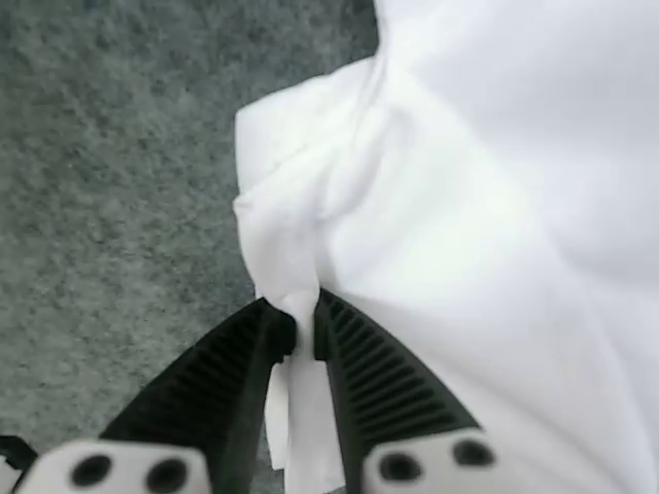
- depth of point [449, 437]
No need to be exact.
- 0.08 meters
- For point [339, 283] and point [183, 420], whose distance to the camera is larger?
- point [339, 283]
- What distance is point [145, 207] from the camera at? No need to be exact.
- 0.11 meters
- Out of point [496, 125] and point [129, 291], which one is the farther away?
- point [129, 291]
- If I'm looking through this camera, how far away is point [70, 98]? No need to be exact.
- 0.10 meters
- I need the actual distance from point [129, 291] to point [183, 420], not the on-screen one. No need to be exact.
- 0.05 meters
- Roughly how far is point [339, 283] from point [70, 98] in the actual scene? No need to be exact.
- 0.07 meters
